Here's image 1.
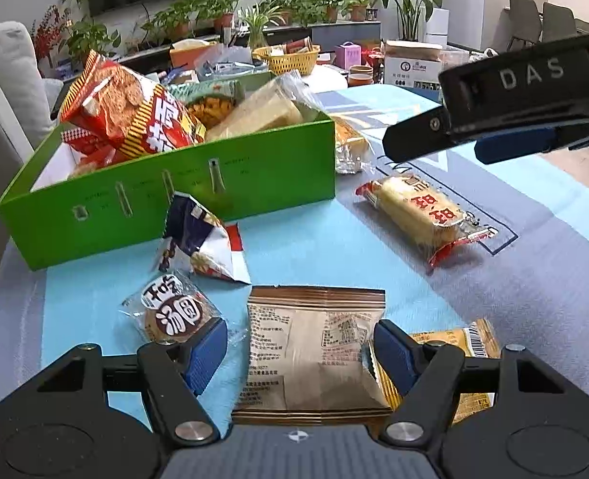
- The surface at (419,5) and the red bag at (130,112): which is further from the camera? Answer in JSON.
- {"estimate": "surface at (419,5)"}
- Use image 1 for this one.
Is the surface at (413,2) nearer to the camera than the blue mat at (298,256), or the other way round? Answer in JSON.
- {"estimate": "blue mat at (298,256)"}
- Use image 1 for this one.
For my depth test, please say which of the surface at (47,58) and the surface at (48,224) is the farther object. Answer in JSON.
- {"estimate": "surface at (47,58)"}
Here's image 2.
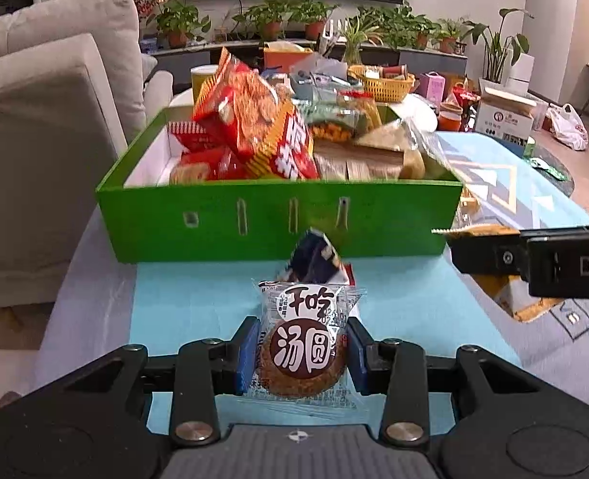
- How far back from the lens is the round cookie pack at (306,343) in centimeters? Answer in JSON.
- {"estimate_cm": 12.8}
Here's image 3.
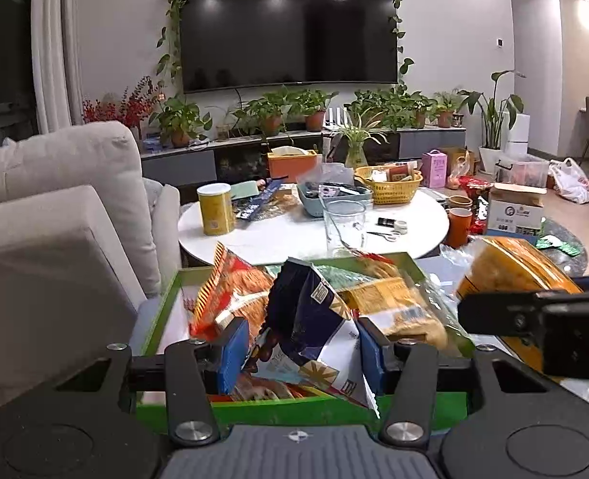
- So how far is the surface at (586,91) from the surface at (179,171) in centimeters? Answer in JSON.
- {"estimate_cm": 431.2}
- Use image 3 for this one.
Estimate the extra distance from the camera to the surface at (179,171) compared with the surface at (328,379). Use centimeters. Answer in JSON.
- {"estimate_cm": 203.4}
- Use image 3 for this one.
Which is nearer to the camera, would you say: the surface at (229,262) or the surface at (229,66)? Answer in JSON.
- {"estimate": "surface at (229,262)"}
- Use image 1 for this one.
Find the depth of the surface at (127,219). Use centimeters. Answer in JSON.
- {"estimate_cm": 24.7}
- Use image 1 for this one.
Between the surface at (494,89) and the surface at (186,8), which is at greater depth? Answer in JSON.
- {"estimate": "surface at (186,8)"}
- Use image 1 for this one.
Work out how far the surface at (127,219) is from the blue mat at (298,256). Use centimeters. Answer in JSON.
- {"estimate_cm": 12.9}
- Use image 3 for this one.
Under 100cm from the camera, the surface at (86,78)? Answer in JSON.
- {"estimate": false}
